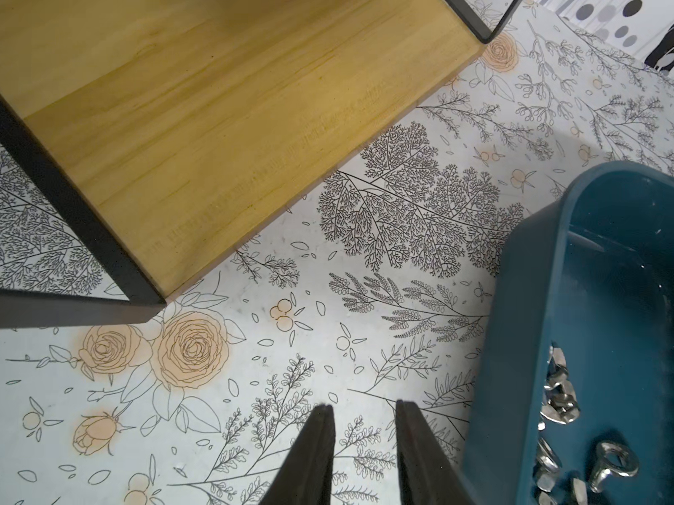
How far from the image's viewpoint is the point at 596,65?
231mm

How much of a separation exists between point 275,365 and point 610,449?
0.722 feet

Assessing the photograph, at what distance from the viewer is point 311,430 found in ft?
0.258

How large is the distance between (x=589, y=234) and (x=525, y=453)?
0.536 feet

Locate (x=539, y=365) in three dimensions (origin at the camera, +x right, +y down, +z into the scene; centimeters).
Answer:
(9.1, 4.7, 11.9)

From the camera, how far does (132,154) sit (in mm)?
167

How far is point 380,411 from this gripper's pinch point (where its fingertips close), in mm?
83

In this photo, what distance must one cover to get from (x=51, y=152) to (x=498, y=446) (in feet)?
0.889

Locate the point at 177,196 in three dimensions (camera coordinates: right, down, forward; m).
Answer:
(-0.088, -0.029, 0.166)

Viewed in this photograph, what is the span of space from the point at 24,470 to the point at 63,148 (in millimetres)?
150

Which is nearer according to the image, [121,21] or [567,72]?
[121,21]

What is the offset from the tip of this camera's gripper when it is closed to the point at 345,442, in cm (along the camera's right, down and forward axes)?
(-0.2, 5.1, 6.7)

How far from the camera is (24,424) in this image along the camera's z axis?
15.0 cm

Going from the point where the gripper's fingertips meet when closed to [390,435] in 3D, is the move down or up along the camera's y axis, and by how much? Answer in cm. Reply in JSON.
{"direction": "down", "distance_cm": 5.0}

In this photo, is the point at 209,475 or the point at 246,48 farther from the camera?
the point at 246,48

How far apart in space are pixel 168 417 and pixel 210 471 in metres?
0.034

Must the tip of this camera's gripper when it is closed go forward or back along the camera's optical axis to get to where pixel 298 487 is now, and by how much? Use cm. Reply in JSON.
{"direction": "back", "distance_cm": 3.5}

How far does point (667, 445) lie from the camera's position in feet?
0.570

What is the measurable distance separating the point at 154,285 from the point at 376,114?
163 millimetres

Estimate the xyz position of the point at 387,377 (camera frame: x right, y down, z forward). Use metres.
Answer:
(0.032, 0.071, 0.170)

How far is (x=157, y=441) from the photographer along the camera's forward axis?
15.4 cm

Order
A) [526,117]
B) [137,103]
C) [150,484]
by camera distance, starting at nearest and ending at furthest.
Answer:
[150,484] → [137,103] → [526,117]

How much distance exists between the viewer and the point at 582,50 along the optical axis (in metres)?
0.232

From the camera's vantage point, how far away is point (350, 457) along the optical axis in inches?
6.34

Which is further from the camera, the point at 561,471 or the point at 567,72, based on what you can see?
the point at 567,72

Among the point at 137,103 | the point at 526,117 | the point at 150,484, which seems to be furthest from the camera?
the point at 526,117

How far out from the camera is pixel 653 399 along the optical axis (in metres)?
0.181
